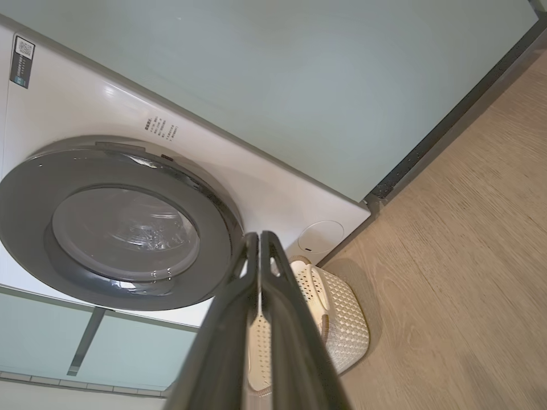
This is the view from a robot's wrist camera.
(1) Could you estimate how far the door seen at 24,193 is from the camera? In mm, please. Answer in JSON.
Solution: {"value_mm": 434}
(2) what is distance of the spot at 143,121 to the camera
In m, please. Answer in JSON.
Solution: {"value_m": 0.421}
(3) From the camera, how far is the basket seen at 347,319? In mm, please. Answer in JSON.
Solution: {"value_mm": 522}
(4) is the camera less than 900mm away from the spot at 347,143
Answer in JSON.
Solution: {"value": true}
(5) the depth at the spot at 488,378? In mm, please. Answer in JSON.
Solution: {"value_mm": 381}
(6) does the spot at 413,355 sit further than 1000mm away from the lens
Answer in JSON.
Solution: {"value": false}
